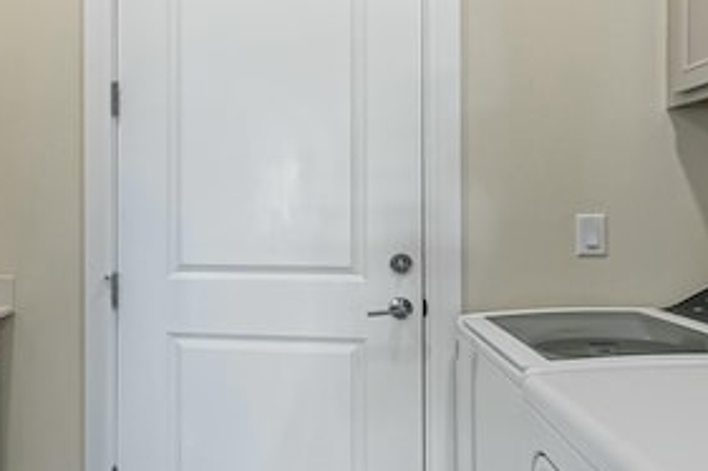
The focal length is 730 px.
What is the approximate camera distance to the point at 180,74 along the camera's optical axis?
2.15 meters

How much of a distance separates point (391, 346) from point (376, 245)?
0.29 m

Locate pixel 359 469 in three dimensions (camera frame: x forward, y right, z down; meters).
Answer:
(2.19, 0.00, 0.68)

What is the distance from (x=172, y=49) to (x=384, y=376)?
45.4 inches

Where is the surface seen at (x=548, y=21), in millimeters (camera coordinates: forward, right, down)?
(2177, 516, -600)

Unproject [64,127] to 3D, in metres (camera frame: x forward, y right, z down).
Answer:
(2.14, -0.90, -0.34)

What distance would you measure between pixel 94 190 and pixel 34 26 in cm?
56

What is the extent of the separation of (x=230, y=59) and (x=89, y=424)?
1.19 meters

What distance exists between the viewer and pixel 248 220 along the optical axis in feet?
7.13

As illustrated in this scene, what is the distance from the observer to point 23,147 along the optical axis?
215 centimetres

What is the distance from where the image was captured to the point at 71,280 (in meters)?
2.16

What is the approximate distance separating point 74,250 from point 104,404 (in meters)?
0.48

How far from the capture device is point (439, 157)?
2157mm

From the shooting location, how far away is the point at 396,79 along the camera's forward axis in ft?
7.08

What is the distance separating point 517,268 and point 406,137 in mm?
479

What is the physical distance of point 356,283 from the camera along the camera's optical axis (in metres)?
2.18

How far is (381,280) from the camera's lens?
218 centimetres

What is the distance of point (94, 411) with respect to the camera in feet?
7.07
